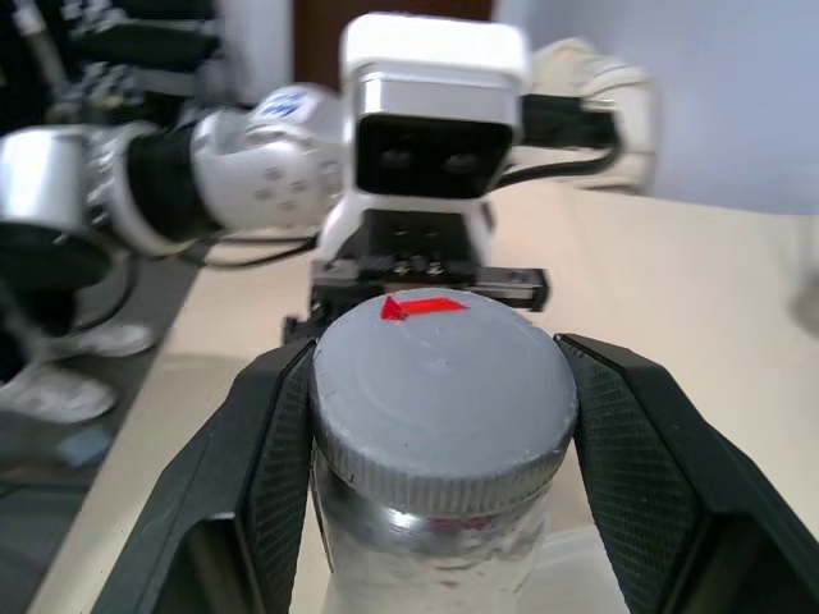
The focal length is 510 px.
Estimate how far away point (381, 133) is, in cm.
13.0
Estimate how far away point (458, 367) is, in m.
0.09
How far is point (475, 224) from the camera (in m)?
0.17
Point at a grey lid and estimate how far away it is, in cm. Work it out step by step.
Pixel: (448, 409)
Endpoints: (315, 402), (575, 402)
Span in the image = 575 - 315 = 260 px
True span ≈ 4.4 cm
Distance = focal length × true span / span in the image = 510 × 4.4 / 260 = 8.6 cm
